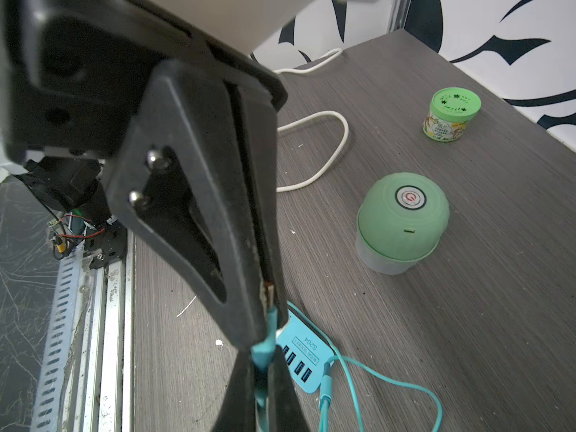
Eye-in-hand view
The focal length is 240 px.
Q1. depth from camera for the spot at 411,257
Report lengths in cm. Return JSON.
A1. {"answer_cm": 26.5}

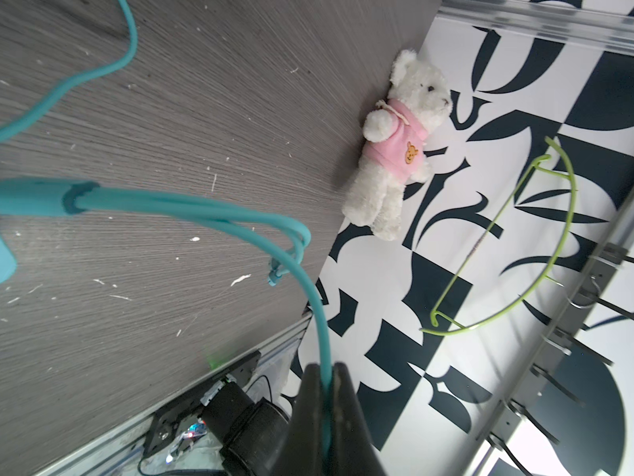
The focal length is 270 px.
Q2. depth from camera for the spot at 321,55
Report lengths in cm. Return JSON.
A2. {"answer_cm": 29.5}

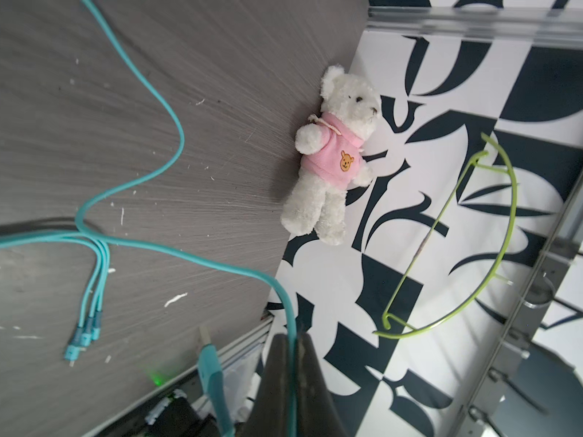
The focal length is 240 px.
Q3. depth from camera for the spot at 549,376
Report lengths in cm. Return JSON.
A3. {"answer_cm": 42.5}

